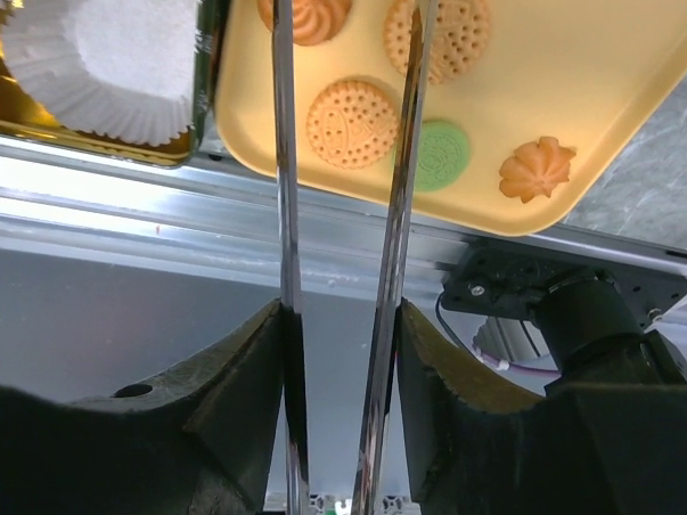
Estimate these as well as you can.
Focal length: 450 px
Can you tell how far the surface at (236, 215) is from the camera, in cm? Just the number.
28.4

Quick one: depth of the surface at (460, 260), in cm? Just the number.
32.3

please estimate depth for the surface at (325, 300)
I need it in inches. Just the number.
13.5

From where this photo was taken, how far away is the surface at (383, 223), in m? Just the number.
0.296

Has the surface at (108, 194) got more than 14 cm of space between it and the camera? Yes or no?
Yes

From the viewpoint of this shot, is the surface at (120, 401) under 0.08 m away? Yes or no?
Yes

